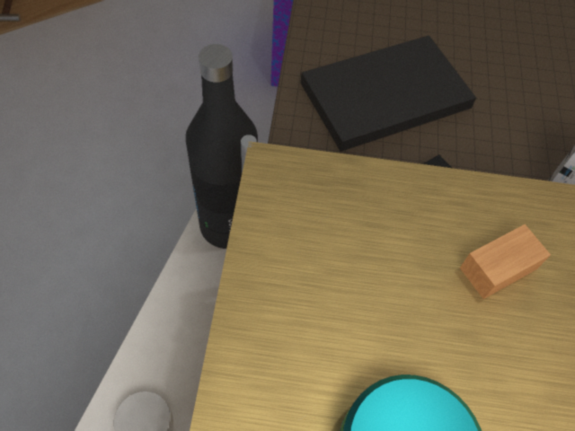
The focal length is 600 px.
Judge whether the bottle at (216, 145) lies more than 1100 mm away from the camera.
no

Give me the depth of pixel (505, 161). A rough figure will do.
863 mm

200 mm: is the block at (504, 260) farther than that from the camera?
yes

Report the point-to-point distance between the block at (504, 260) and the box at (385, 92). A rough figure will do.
513 mm

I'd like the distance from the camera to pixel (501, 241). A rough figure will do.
428 mm

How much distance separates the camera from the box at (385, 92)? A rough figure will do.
885 mm

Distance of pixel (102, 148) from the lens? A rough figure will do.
1961 mm

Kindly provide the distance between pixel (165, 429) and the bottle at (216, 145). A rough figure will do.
302 mm

